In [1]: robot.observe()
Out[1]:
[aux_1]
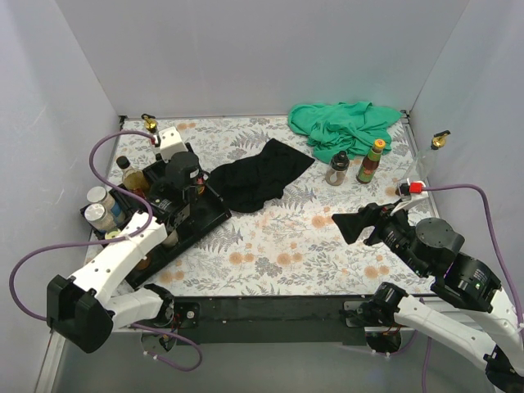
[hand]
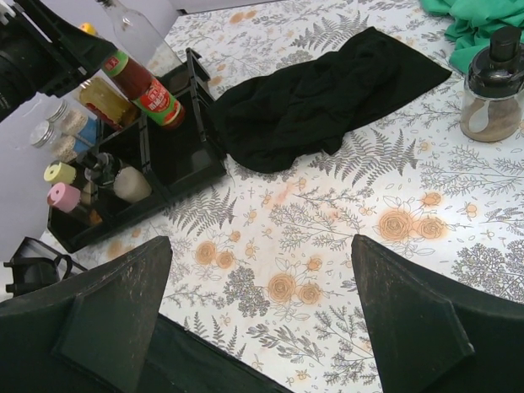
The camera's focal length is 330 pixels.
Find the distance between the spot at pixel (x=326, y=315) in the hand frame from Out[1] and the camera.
About 41.0 cm
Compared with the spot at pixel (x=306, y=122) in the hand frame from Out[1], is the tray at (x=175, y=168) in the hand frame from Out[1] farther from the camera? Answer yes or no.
Yes
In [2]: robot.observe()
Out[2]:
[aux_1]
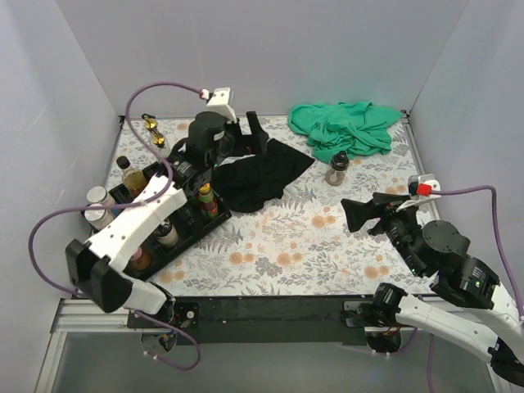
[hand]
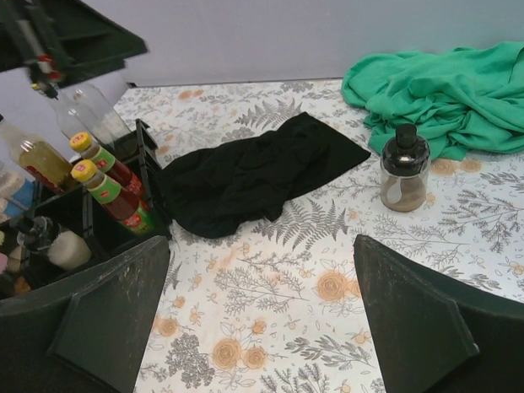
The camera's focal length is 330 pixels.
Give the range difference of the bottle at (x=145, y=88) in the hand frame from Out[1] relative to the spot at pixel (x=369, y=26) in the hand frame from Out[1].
About -7.9 cm
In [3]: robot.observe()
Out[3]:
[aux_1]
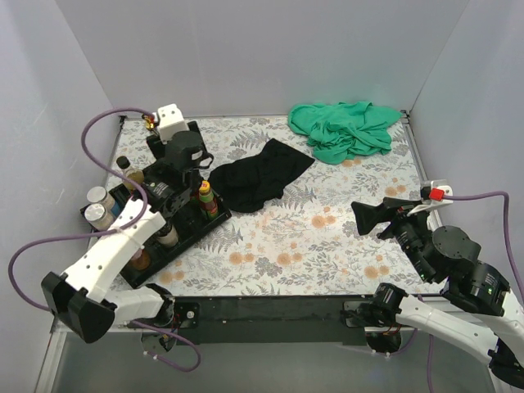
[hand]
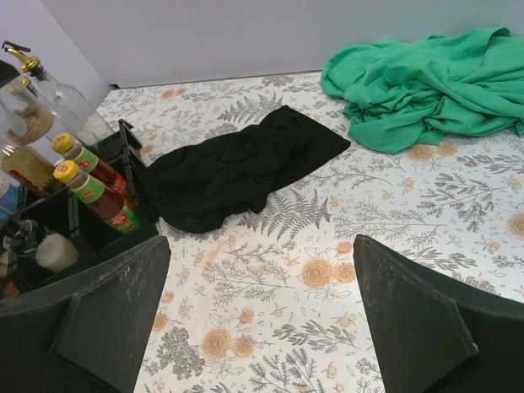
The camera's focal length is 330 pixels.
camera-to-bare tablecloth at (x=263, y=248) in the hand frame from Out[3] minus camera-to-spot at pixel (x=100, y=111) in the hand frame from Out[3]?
About -42.7 cm
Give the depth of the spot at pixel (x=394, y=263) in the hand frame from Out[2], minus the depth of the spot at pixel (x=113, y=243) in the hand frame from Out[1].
-53.5 cm
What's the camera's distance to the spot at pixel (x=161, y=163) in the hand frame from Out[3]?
About 65.7 cm
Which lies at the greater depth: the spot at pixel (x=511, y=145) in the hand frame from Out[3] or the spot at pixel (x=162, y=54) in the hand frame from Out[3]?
The spot at pixel (x=162, y=54) in the hand frame from Out[3]
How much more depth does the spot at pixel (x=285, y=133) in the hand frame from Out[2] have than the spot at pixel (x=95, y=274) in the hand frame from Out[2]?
About 53.1 cm
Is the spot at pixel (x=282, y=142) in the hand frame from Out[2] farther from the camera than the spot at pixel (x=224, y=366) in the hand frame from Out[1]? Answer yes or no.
Yes
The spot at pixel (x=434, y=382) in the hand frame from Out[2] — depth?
About 7.8 cm
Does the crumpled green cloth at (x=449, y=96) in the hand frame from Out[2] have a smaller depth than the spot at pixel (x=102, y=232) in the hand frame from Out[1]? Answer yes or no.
Yes
